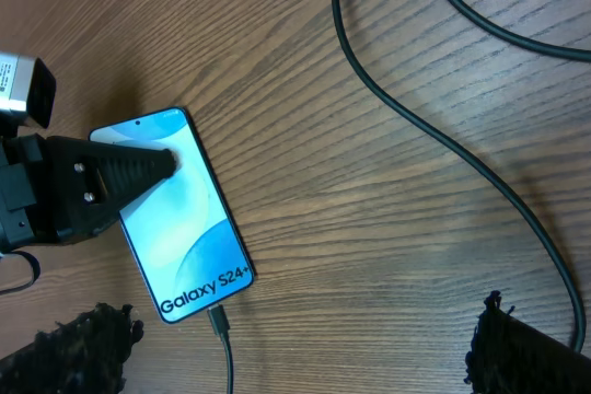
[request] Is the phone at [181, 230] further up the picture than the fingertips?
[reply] yes
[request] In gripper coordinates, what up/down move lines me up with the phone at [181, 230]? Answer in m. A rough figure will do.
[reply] down by 0.07 m
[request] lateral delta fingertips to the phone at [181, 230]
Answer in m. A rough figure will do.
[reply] left by 0.10 m
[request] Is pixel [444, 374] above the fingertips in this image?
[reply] no
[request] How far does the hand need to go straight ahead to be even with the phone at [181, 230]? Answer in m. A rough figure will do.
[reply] 0.17 m
